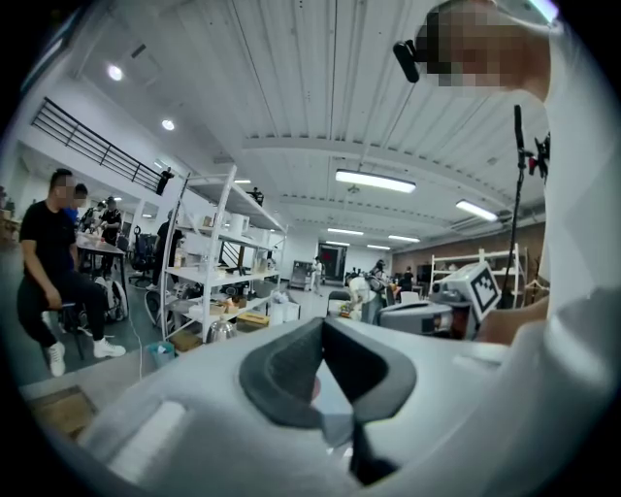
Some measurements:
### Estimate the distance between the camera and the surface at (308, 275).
5.16 m

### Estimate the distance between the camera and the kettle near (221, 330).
0.51 m

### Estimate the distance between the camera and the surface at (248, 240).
1.52 m

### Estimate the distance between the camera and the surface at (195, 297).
1.67 m

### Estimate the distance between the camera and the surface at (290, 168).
2.47 m

